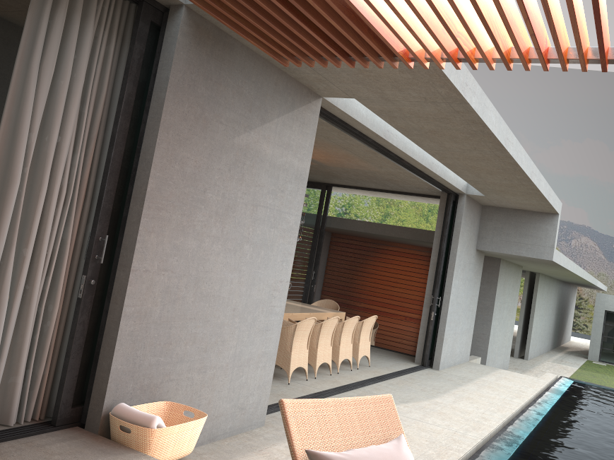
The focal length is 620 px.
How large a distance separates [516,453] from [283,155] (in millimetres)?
4041

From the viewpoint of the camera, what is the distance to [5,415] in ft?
13.2

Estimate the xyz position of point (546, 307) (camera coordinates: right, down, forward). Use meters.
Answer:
(9.20, 2.97, 24.00)

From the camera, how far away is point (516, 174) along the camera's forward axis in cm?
861

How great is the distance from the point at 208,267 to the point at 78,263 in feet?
3.34

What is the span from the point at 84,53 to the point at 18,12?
5.27ft

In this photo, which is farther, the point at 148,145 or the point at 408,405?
the point at 408,405

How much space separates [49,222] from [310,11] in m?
2.12

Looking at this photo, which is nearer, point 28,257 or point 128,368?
point 28,257

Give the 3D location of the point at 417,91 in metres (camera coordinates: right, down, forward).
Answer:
(0.98, -1.22, 5.44)

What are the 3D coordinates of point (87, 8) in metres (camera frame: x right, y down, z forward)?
(-1.45, -1.47, 4.10)

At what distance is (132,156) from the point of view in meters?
4.41

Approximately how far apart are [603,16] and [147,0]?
291 cm

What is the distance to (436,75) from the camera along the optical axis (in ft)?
16.0

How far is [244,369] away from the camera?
5671 millimetres

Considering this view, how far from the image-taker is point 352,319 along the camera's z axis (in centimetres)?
945

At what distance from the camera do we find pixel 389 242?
16927 mm

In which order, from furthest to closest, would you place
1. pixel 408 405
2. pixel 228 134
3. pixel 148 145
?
pixel 408 405 → pixel 228 134 → pixel 148 145

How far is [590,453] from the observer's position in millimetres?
7255

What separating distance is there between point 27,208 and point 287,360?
470 cm

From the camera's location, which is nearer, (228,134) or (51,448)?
(51,448)

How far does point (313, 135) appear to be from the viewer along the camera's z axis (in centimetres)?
619

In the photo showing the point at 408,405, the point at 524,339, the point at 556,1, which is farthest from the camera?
the point at 524,339
